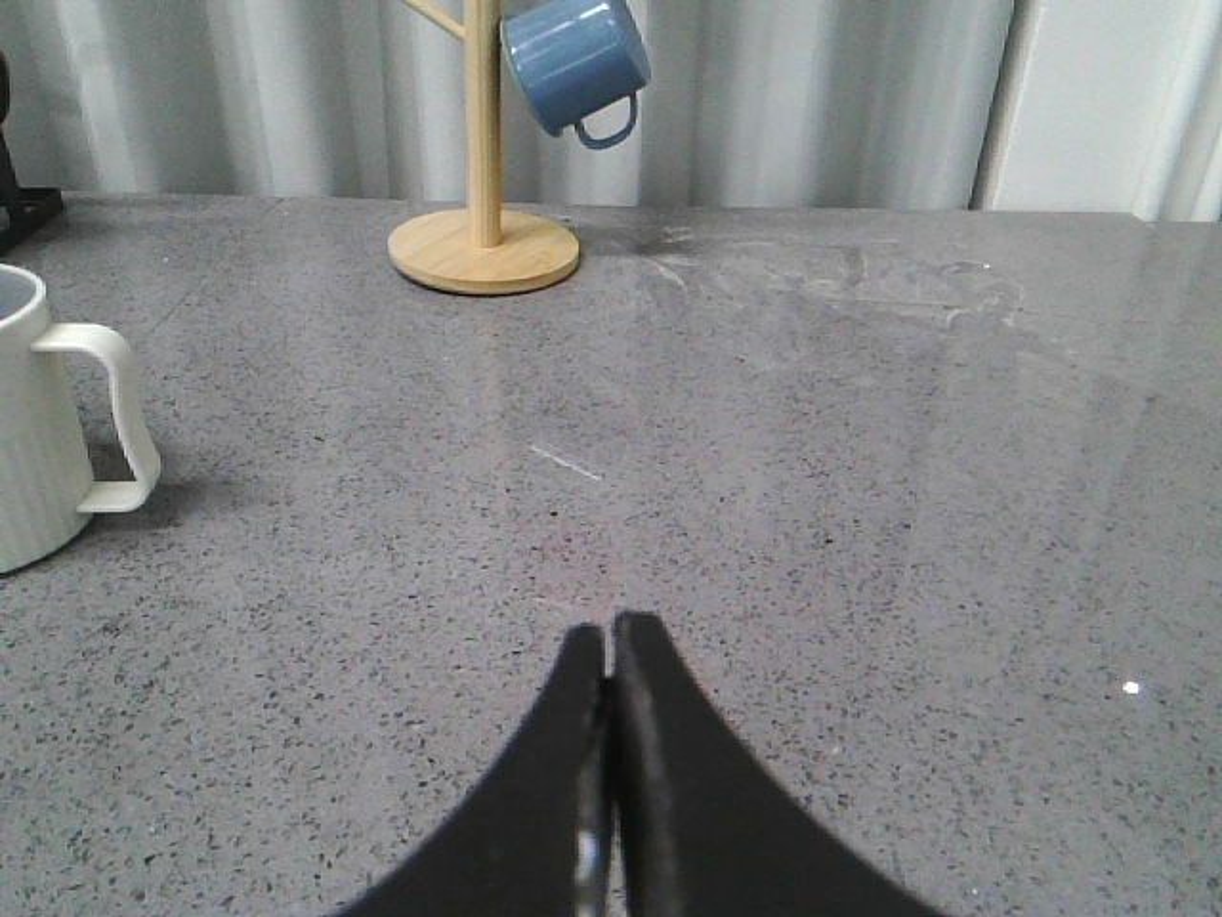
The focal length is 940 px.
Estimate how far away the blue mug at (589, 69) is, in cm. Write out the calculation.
Physical size ~ 7.3 cm
Endpoints: (526, 96), (642, 47)
Size in pixels = sqrt((642 - 526)**2 + (96 - 47)**2) = 126 px
Depth = focal length * physical size / size in pixels = 940 * 7.3 / 126 = 54.5 cm
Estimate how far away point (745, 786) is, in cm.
7.6
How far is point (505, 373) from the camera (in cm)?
50.1
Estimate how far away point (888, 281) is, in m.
0.62
